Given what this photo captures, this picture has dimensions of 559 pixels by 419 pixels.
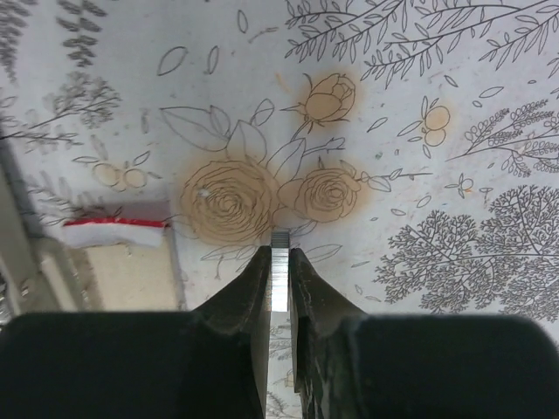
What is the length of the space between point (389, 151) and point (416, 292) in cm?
8.6

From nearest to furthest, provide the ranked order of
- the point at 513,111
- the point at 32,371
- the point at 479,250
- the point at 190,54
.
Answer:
1. the point at 32,371
2. the point at 190,54
3. the point at 513,111
4. the point at 479,250

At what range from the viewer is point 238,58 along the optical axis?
11.4 centimetres

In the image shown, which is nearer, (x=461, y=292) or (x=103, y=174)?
(x=103, y=174)

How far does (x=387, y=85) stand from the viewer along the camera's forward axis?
12.4cm

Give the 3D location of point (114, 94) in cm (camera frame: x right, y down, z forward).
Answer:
(-5.7, -4.0, 11.5)

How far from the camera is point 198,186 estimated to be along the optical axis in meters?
0.136

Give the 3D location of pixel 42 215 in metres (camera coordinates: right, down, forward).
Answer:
(-0.095, 0.001, 0.134)

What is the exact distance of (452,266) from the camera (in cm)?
17.7

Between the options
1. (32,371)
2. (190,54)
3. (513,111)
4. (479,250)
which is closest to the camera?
(32,371)

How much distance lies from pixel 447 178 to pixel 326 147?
0.058m

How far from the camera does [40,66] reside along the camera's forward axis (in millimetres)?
108

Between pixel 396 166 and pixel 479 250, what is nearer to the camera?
pixel 396 166

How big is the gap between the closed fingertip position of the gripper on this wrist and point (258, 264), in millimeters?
33

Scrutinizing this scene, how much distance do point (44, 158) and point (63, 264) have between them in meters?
0.048

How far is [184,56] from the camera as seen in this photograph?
11.1 centimetres

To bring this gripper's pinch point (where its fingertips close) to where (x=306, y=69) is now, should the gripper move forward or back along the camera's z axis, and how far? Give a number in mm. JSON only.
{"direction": "back", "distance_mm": 31}

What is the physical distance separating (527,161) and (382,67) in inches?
3.27

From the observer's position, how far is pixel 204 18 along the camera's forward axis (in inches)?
4.20

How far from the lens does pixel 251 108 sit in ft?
0.403

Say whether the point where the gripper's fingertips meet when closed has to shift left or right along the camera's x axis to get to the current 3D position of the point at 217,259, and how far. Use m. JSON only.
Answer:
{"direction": "left", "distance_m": 0.029}

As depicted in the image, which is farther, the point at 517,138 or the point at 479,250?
the point at 479,250

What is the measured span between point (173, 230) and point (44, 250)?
0.171 feet

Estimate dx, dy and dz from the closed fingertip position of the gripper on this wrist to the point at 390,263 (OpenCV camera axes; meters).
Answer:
(0.055, 0.006, 0.021)

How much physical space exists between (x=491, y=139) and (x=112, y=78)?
0.147m

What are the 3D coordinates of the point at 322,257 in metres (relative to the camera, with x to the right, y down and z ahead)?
(0.019, 0.021, 0.162)

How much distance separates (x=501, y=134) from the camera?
0.141m
